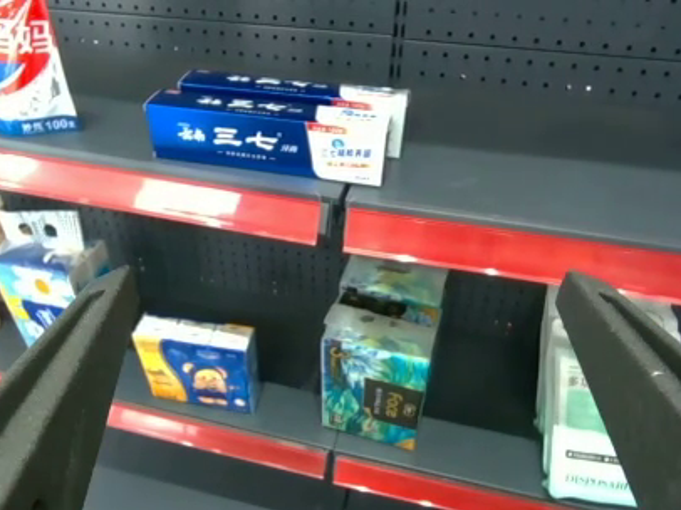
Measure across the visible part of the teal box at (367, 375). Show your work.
Physical size ≈ 12.9 cm
Opposite edges: (322, 365), (425, 388)
Size in the image = √((425 − 322)² + (388 − 365)²) = 106 px
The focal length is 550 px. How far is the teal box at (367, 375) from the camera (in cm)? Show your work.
Distance from the camera = focal length × physical size ÷ size in the image = 550 × 12.9 ÷ 106 = 66.9 cm
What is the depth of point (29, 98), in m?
0.550
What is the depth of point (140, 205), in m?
0.534
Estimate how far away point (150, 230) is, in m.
0.976
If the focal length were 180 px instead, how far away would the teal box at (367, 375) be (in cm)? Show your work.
Distance from the camera = focal length × physical size ÷ size in the image = 180 × 12.9 ÷ 106 = 21.9 cm
